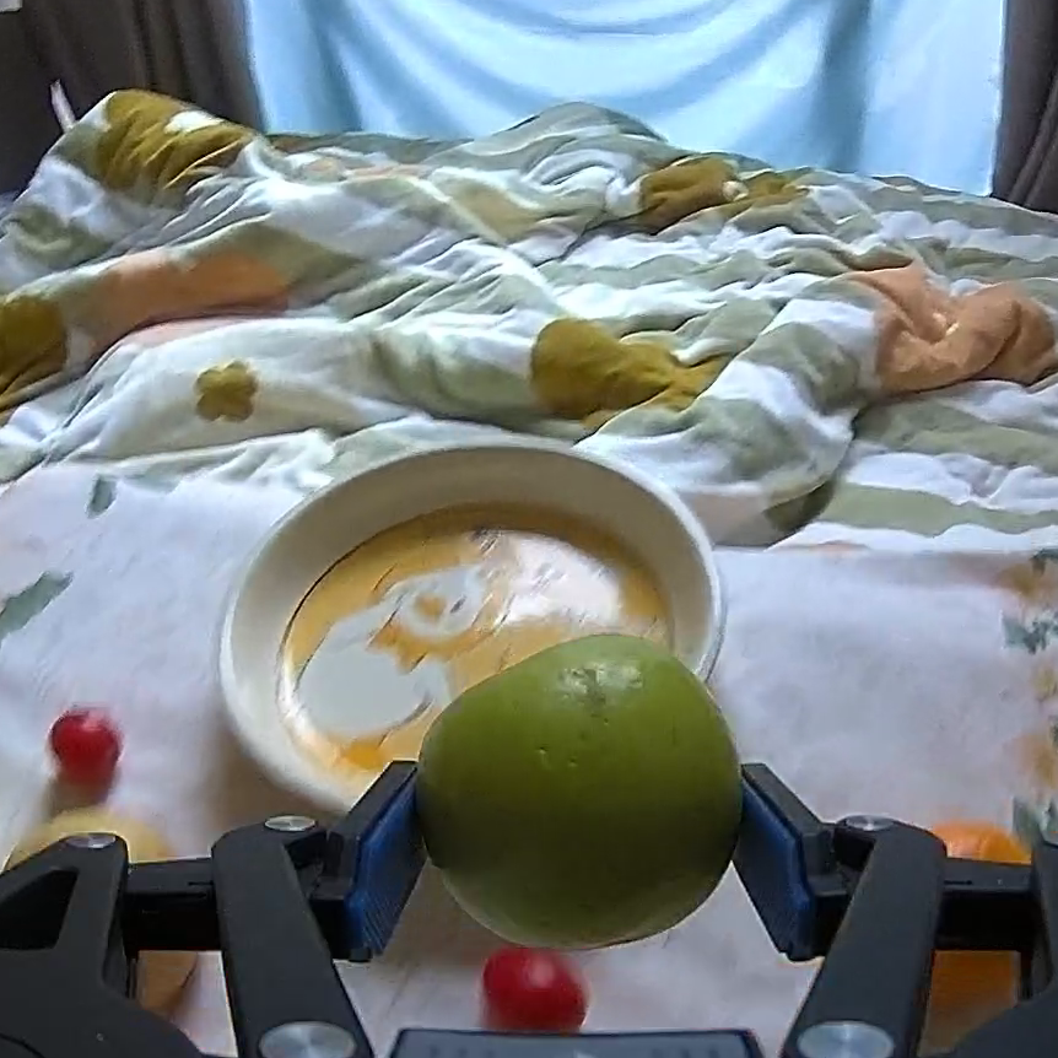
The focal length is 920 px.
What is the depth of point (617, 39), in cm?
129.6
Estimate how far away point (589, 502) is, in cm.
39.6
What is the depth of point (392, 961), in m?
0.27
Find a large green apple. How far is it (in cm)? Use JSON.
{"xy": [576, 787], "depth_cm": 11.2}
